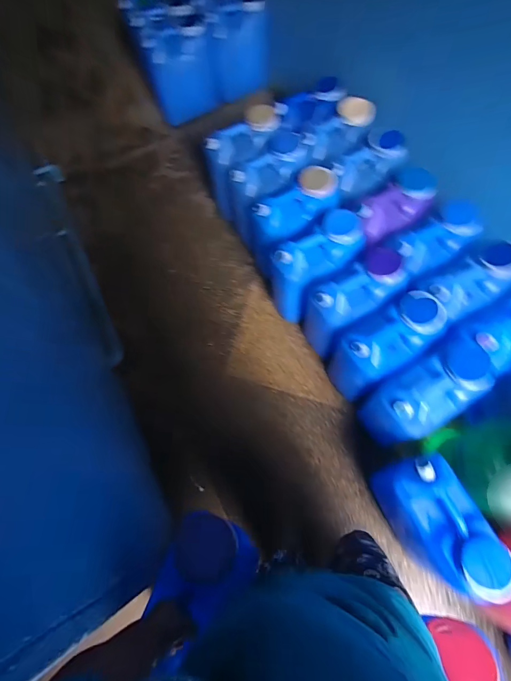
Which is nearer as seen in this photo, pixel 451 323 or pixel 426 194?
pixel 451 323

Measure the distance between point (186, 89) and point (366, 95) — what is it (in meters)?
1.016

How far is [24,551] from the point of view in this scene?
0.529m

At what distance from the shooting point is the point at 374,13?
1.263 m

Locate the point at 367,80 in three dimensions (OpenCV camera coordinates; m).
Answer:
(0.447, -1.035, 1.386)

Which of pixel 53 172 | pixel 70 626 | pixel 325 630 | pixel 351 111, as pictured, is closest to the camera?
pixel 325 630

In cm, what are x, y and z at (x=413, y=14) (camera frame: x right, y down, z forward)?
(54.4, -112.0, 119.3)

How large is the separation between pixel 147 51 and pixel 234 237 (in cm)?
99.4

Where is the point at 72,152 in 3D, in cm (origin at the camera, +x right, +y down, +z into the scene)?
(-111.8, -115.1, 212.2)

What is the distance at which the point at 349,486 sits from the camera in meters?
1.261

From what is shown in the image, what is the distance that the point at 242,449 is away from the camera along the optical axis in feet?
4.901

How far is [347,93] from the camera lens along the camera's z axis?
1.446 metres

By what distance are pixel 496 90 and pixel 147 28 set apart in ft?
5.358

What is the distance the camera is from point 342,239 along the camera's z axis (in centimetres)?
121.7

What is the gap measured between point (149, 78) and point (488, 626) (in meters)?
2.644

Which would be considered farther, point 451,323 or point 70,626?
point 451,323

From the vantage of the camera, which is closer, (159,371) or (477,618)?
(477,618)

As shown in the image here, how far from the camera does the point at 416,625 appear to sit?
0.518 metres

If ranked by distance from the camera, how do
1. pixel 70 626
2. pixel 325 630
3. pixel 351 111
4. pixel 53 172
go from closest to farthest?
1. pixel 325 630
2. pixel 70 626
3. pixel 351 111
4. pixel 53 172

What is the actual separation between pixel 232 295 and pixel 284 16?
1471 mm

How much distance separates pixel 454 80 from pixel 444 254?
0.581m

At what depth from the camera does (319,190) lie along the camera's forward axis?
1302 millimetres

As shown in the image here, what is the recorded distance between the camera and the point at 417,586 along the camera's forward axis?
1145 millimetres
